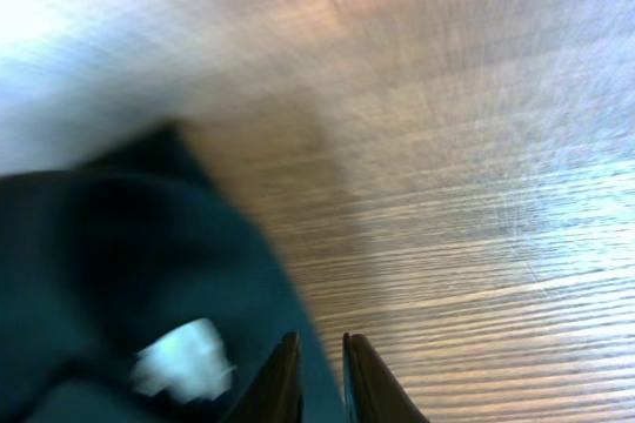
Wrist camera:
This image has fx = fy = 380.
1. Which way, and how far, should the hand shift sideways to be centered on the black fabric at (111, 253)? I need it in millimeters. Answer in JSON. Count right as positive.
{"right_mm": -88}
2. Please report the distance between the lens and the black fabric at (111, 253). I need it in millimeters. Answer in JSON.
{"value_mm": 152}
